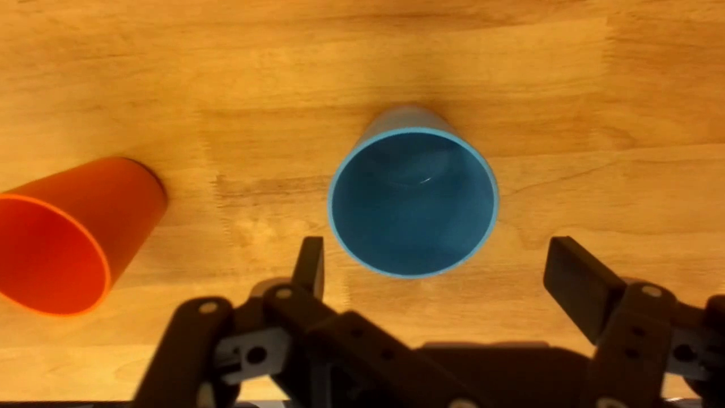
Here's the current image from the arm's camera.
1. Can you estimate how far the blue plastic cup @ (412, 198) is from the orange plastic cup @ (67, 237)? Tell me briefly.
Somewhere around 23.0 cm.
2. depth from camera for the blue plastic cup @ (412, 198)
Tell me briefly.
Looks like 26.3 cm.
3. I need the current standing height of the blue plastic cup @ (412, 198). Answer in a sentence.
Its top is 9.0 cm up.
